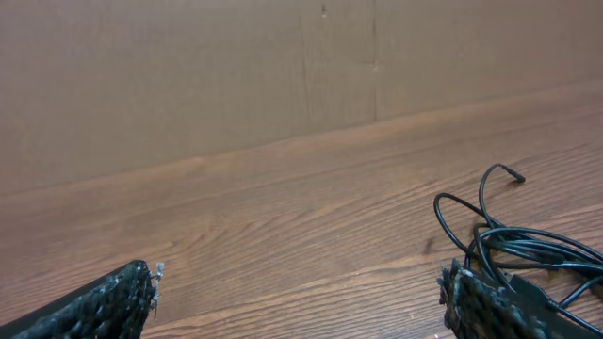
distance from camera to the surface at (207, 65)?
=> ~54.3 cm.
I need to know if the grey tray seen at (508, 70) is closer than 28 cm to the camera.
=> Not found.
